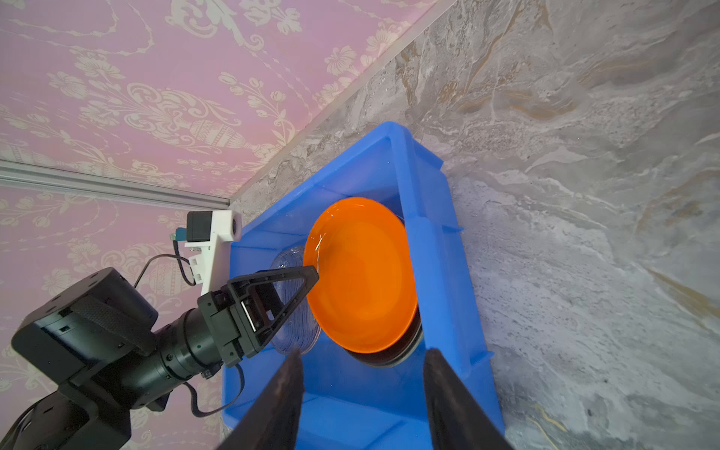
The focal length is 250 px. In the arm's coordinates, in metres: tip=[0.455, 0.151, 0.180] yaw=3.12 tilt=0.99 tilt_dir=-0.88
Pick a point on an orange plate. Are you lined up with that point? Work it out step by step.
Orange plate: at (363, 296)
Where the gripper would land if it went straight down: (447, 338)
Offset right in the image ≈ -0.128 m
Offset up in the image ≈ 0.015 m
Image right, in the arm's axes = (cos(yaw), sin(yaw)) = (cos(3.12), sin(3.12)) = (-1.000, 0.022)
Image up, in the arm's axes = (-sin(yaw), cos(yaw)) = (-0.022, -1.000)
Move = offset right · image right + offset up · image up = -0.128 · (-1.000, 0.022) + 0.015 · (-0.022, -1.000) = (0.128, -0.018) m
New position = tip + move = (0.455, 0.151) + (0.128, -0.018) = (0.583, 0.133) m
Distance to move = √(0.128² + (-0.018)²) = 0.129 m
Lined up (within 0.02 m)? 0.129 ≥ 0.02, so no
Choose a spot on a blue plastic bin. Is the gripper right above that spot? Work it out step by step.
Blue plastic bin: at (363, 405)
Where the gripper would land if it went straight down: (447, 338)
Offset right in the image ≈ -0.159 m
Offset up in the image ≈ -0.102 m
Image right, in the arm's axes = (cos(yaw), sin(yaw)) = (cos(3.12), sin(3.12)) = (-1.000, 0.022)
Image up, in the arm's axes = (-sin(yaw), cos(yaw)) = (-0.022, -1.000)
Move = offset right · image right + offset up · image up = -0.159 · (-1.000, 0.022) + (-0.102) · (-0.022, -1.000) = (0.161, 0.099) m
New position = tip + move = (0.455, 0.151) + (0.161, 0.099) = (0.616, 0.250) m
Distance to move = √(0.161² + 0.099²) = 0.189 m
Lined up (within 0.02 m)? 0.189 ≥ 0.02, so no
